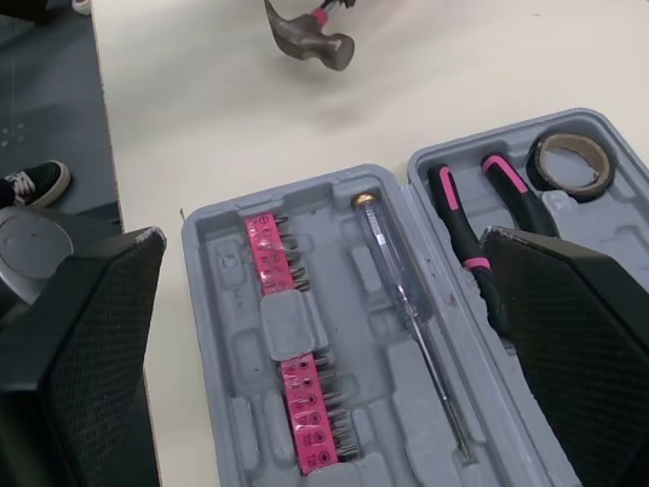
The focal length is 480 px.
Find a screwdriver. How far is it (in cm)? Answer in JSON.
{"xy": [365, 202], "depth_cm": 25.7}
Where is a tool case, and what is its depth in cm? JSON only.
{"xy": [343, 318], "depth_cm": 23.2}
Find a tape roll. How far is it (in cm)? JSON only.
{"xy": [585, 147], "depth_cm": 26.4}
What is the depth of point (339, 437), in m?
0.205
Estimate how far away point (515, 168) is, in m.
0.268
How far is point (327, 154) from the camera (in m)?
0.288
